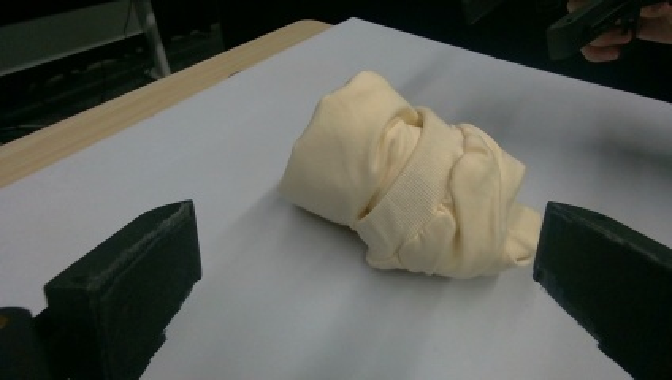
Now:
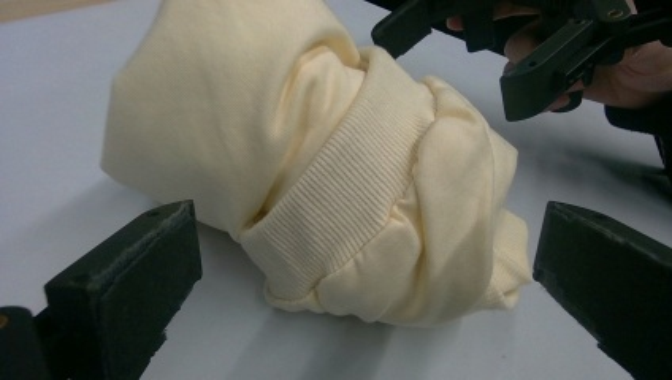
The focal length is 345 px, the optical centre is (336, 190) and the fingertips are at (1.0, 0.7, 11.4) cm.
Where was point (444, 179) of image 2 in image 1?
[468, 188]
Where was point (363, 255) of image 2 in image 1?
[424, 231]
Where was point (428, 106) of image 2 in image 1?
[460, 145]
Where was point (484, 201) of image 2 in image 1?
[494, 200]
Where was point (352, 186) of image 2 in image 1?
[416, 194]
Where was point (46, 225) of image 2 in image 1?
[238, 223]
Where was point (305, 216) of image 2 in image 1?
[391, 210]
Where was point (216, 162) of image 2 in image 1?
[344, 185]
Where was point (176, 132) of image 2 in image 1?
[324, 170]
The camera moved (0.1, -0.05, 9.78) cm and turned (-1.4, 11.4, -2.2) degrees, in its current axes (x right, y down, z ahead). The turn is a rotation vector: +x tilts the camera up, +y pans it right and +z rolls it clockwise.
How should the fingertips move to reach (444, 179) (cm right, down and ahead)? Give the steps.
Same point in image 1: (468, 188)
Lens distortion: small
With the camera's turn undone = (468, 188) rotated by (1.4, -11.4, 2.2) degrees = (394, 183)
Shift in x = 394 - 444 = -50 px
Pixels from centre = 394 - 336 = 58 px
Depth = (focal length × move right - pixels from centre × move ahead) / shift = (345 × 0.1 - 58 × 9.78) / (-50) = (34.5 - 567.24) / (-50) = -532.74 / (-50) = 10.7 cm
Right of the camera = (x - centre x) × depth / focal length = (444 - 336) × 10.7 / 345 = 3.3 cm
Down from the camera = (y - centre y) × depth / focal length = (179 - 190) × 10.7 / 345 = -0.3 cm
Offset = (right, down, depth) - fingertips = (3.3, -0.3, 10.7) - (1.0, 0.7, 11.4) = (2.3, -1.0, -0.7) cm
If I closed now, would that point be between the fingertips? maybe
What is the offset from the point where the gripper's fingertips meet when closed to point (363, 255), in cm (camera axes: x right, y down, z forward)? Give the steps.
Same point in image 1: (424, 231)
Lens distortion: small
With the camera's turn undone = (424, 231) rotated by (1.4, -11.4, 2.2) degrees = (352, 223)
Shift in y = 223 - 255 = -32 px
Pixels from centre = 223 - 190 = 33 px
Depth = (focal length × move down - pixels from centre × move ahead) / shift = (345 × (-0.05) - 33 × 9.78) / (-32) = (-17.25 - 322.74) / (-32) = -339.99 / (-32) = 10.6 cm
Right of the camera = (x - centre x) × depth / focal length = (363 - 336) × 10.6 / 345 = 0.8 cm
Down from the camera = (y - centre y) × depth / focal length = (255 - 190) × 10.6 / 345 = 2.0 cm
Offset = (right, down, depth) - fingertips = (0.8, 2.0, 10.6) - (1.0, 0.7, 11.4) = (-0.2, 1.3, -0.8) cm
If I closed now, would that point be between the fingertips? yes
